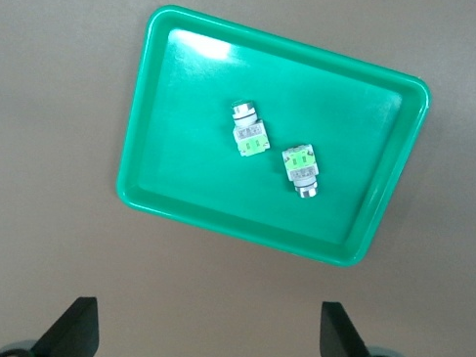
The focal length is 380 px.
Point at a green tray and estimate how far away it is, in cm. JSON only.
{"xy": [360, 111], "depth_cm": 46.9}
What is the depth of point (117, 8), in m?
0.447
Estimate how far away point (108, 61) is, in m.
0.466
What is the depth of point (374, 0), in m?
0.431
